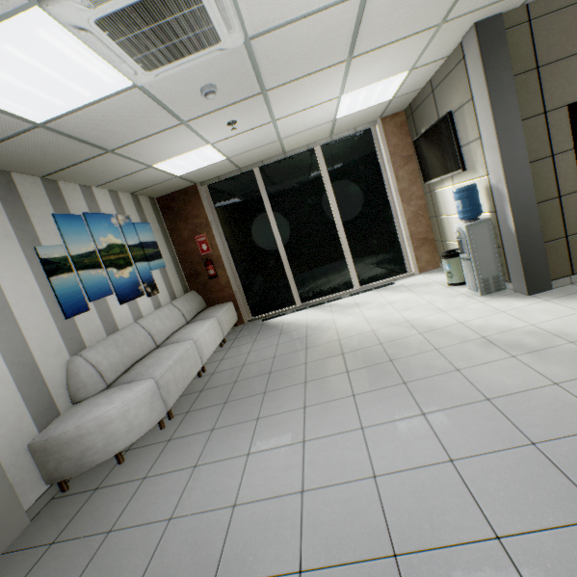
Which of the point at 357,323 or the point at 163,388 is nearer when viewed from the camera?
the point at 163,388

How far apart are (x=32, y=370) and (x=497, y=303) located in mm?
5424

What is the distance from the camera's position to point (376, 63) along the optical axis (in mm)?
3650

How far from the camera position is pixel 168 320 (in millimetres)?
5394

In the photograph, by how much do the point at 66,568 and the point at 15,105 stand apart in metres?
3.42

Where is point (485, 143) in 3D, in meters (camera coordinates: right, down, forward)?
(2.49, -1.83, 3.88)

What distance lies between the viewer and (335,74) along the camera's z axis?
3613mm

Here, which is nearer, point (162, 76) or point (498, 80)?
point (162, 76)

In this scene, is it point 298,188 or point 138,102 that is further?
point 298,188

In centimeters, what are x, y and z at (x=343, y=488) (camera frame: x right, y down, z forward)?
(36, 132, 206)

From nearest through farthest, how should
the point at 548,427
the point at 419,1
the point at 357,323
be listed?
the point at 548,427 < the point at 419,1 < the point at 357,323

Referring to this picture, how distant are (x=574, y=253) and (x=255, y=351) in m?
4.56

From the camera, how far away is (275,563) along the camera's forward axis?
1731 millimetres

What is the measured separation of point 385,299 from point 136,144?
4603mm

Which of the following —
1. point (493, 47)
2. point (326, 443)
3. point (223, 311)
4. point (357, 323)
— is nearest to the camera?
point (326, 443)

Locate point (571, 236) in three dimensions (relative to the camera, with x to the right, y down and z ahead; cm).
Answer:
(351, -64, 385)

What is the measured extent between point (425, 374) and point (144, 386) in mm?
2941

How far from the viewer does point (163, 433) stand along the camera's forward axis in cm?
346

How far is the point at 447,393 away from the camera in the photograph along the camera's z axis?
8.73 ft

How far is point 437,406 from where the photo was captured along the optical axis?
255cm

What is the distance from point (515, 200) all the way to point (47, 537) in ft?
18.8

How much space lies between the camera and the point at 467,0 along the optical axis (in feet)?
9.68

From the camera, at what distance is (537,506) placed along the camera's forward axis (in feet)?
5.29
